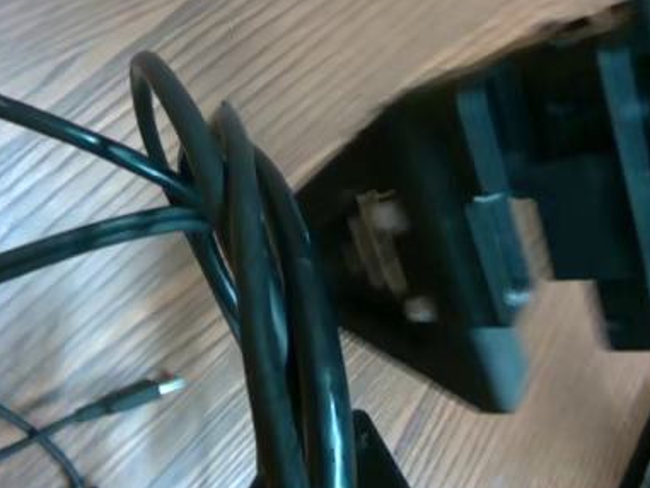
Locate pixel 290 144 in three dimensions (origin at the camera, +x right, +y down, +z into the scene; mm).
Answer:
(-21, -63, 350)

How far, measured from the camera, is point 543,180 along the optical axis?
10.4 cm

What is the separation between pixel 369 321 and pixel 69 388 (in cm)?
19.2

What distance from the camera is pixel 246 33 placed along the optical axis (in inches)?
13.72

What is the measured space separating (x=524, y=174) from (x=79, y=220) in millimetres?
236

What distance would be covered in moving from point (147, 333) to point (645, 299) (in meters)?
0.239

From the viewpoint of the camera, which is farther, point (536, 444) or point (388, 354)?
point (536, 444)

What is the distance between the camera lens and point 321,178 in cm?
12.2

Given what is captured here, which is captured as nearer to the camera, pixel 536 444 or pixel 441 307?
pixel 441 307

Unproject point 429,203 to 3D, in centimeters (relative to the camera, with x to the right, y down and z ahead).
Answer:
(1.9, -0.7, 9.9)

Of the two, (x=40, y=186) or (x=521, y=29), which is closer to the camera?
(x=40, y=186)

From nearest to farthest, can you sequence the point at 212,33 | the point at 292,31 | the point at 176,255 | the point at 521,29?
the point at 176,255 → the point at 212,33 → the point at 292,31 → the point at 521,29

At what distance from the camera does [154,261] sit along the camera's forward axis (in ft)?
0.964

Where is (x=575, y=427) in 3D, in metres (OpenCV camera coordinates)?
(0.202, 0.147, 0.439)

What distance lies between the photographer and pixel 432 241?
0.102 meters

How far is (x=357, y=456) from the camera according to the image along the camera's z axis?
0.073 meters

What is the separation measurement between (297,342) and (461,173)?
4.3 centimetres

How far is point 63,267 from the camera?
271 mm

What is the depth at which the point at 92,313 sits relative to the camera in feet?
0.900

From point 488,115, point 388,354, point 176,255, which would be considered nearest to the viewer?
point 488,115

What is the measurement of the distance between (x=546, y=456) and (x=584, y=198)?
1.237 feet

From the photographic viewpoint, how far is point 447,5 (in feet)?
1.486

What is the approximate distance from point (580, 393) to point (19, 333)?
16.09 inches
